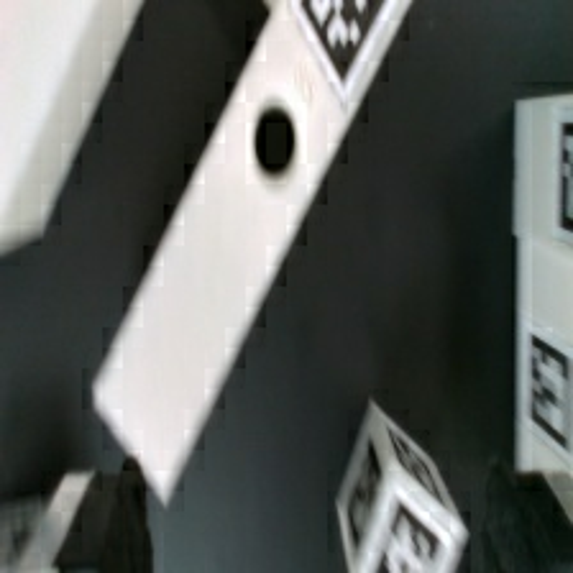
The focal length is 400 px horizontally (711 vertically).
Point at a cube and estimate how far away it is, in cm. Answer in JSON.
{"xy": [405, 492], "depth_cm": 15.0}
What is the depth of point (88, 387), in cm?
17.4
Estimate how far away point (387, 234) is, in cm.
17.1
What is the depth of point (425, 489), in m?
0.151
